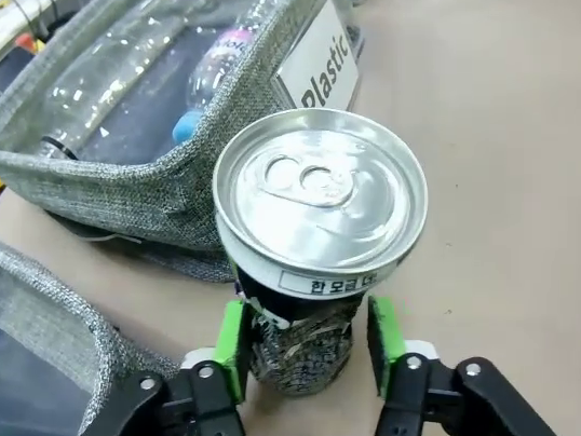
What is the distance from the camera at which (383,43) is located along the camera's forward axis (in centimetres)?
34.5

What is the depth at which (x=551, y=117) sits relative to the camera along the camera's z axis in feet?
0.882

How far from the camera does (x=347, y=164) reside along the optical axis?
0.115m

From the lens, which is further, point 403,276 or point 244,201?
point 403,276

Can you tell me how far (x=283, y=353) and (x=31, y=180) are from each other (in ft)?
0.571

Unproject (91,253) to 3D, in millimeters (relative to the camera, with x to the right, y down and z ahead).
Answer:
(-141, 25, 253)

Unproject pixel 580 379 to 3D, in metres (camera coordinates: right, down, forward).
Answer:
(0.161, 0.090, 0.162)

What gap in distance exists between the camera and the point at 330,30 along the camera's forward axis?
0.858 ft

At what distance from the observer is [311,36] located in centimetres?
23.4

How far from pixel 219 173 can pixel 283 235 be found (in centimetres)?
2.7

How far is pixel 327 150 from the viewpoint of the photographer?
0.387 ft

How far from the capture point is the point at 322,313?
0.126m

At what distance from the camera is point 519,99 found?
0.929ft

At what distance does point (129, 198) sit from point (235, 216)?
8.9 cm

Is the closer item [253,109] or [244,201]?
[244,201]

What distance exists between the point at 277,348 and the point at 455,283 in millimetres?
119

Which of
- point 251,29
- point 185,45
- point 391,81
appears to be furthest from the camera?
point 185,45
